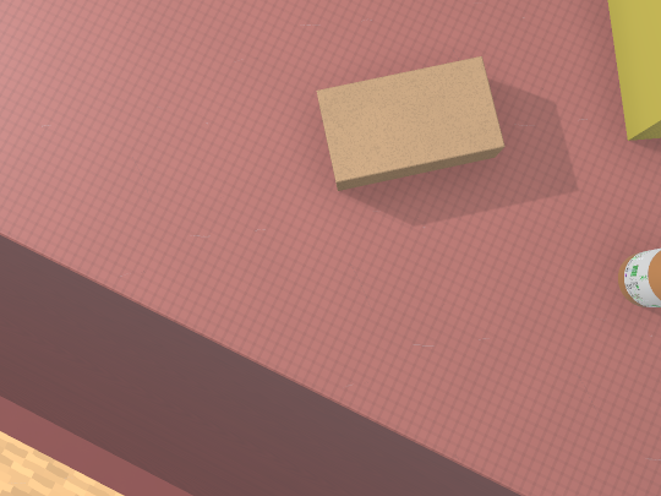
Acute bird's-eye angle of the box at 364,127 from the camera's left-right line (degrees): 12°
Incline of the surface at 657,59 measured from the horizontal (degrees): 90°
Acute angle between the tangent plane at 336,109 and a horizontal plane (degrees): 0°
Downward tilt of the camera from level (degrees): 85°
